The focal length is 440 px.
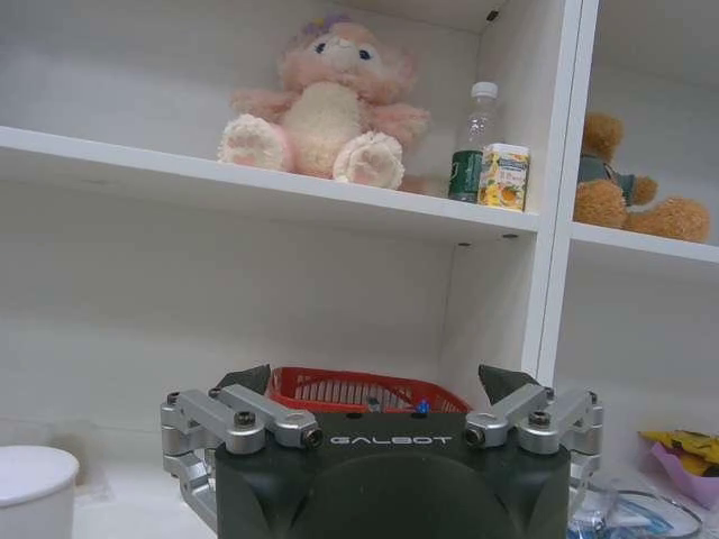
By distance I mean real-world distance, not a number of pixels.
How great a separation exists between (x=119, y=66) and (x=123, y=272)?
29.3cm

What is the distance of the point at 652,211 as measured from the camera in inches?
21.60

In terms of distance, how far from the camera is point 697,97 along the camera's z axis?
0.755 metres

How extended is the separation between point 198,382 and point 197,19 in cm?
52.7

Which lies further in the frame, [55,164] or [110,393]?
[110,393]

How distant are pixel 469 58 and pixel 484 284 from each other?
378 mm

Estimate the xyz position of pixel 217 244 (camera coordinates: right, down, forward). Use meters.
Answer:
(-0.198, -0.041, 0.637)

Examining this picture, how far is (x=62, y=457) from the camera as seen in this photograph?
1.046 feet

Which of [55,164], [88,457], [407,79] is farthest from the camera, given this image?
[407,79]

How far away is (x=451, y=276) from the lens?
2.251ft

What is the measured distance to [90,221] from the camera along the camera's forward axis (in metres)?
0.613

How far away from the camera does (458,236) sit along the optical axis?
22.25 inches

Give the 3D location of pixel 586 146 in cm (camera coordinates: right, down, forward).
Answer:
(32.8, -17.8, 61.5)

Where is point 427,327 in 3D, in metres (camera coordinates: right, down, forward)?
(0.113, 0.086, 0.683)

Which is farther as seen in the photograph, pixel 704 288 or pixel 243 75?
pixel 704 288

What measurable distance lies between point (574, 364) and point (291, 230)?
0.510 metres

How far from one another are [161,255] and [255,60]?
1.044ft

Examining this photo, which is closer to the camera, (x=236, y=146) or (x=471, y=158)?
(x=236, y=146)

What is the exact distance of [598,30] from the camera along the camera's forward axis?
0.646 metres

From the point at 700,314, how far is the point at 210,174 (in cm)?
82.8

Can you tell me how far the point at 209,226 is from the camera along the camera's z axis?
2.084ft

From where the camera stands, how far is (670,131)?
749 millimetres

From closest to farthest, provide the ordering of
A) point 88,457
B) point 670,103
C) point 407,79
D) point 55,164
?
point 55,164, point 88,457, point 407,79, point 670,103
